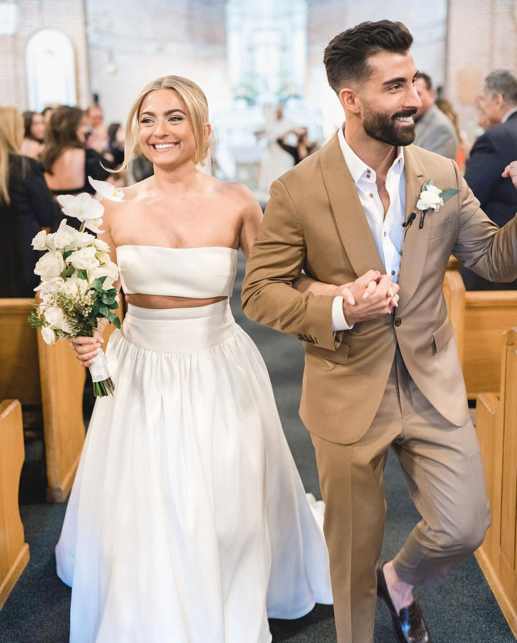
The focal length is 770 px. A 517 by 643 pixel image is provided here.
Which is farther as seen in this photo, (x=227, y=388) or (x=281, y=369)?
(x=281, y=369)

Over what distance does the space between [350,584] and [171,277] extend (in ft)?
3.94

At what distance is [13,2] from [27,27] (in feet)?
2.09

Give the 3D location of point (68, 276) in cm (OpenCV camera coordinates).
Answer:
(-62, -15, 251)

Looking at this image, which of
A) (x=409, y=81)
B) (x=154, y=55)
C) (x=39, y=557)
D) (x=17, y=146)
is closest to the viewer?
(x=409, y=81)

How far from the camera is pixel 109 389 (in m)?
2.62

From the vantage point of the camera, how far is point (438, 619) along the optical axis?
116 inches

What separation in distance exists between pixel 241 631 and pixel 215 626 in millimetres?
136

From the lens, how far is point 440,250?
235 cm

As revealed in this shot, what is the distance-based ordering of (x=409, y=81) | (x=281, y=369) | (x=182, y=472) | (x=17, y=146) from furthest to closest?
(x=281, y=369)
(x=17, y=146)
(x=182, y=472)
(x=409, y=81)

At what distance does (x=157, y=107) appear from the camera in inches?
107

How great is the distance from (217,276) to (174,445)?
62 cm

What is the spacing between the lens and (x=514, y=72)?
18.0 ft

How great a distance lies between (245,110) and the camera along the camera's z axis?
21.6 metres

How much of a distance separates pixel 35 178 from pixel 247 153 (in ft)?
46.1

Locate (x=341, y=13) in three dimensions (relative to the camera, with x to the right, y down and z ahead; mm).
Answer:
(2375, -8776, 21891)

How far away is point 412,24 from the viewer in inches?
790

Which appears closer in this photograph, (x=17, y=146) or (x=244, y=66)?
(x=17, y=146)

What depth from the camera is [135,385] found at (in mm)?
2775

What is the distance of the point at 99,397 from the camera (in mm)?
2926

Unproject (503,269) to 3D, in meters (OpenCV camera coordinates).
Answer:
(0.76, -0.16, 2.37)

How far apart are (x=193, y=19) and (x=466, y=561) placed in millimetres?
21532

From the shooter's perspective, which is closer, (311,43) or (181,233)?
(181,233)
